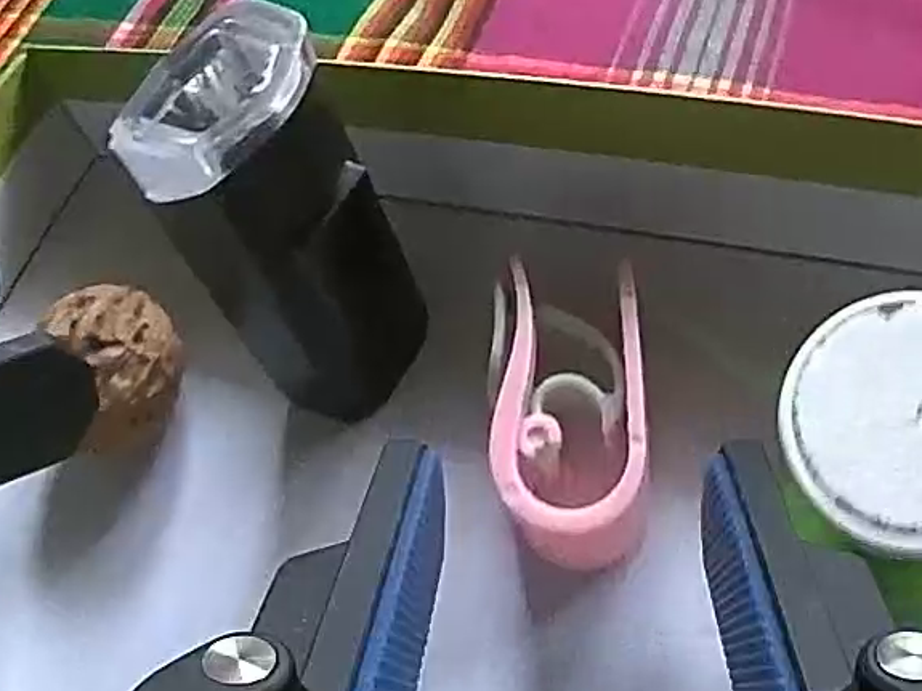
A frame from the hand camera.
A tray lid slides in from the camera's right side. Which is hidden last: the pink clip or the white lid?
=> the pink clip
If this photo were mirrored by mistake, on which side of the pink clip would the white lid appear, right or left?
=> left
